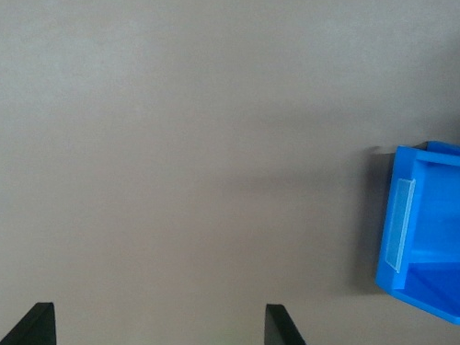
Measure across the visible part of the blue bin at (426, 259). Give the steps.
Actual size ≈ 24.7 cm
Edge pixels: (425, 150), (425, 310)
Size in the image = 310 - 150 = 160 px
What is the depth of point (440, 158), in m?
0.50
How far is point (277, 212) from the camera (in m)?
0.62
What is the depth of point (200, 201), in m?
0.62
